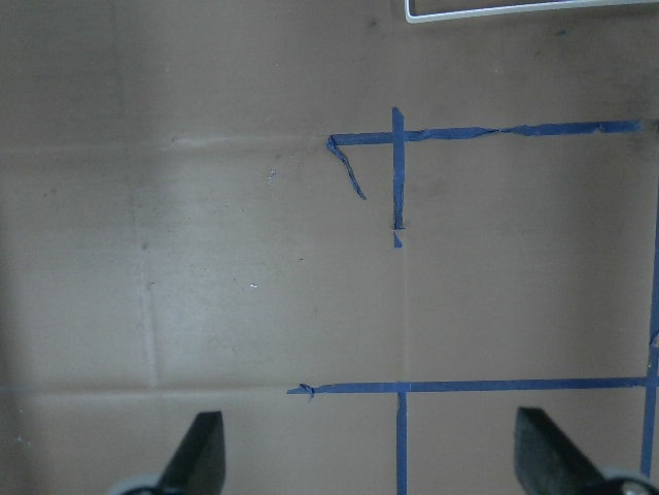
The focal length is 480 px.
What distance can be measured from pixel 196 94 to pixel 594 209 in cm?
38.0

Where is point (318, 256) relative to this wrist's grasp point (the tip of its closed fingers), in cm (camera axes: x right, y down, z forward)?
(-2.4, -4.9, 29.7)

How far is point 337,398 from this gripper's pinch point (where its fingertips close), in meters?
0.33

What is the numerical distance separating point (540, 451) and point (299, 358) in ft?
1.18

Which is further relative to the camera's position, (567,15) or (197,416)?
(197,416)

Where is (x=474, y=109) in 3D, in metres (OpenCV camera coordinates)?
(0.128, -0.124, 0.430)

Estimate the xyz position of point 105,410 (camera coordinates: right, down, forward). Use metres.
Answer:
(-0.232, 0.168, 0.491)

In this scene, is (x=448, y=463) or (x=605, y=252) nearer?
(x=605, y=252)

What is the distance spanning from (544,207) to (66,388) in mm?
503

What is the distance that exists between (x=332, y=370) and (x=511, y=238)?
0.699 ft

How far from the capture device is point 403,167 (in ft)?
1.45

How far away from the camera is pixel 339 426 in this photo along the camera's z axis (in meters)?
0.48

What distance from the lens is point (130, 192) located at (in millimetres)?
454

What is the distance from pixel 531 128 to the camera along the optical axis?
0.43 m

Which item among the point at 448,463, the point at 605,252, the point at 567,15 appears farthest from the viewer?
the point at 448,463

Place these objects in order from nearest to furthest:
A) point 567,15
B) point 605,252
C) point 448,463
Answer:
1. point 567,15
2. point 605,252
3. point 448,463

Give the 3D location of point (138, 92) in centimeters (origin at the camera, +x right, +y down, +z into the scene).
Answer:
(-17.8, -14.3, 44.0)

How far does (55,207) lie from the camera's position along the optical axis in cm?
46.0

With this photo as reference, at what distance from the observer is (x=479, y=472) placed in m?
0.48

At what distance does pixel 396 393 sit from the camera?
47.4 cm

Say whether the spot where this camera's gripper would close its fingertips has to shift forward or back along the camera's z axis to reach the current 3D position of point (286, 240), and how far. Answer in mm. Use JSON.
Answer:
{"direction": "forward", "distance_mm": 296}

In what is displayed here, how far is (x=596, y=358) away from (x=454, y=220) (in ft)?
0.64

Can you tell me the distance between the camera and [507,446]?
1.568 feet

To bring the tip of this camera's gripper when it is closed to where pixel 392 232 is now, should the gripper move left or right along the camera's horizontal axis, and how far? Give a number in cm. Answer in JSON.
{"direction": "right", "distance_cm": 4.6}

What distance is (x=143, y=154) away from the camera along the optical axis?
0.45 m

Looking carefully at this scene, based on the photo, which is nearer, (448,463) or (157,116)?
(157,116)

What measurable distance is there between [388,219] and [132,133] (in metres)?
0.25
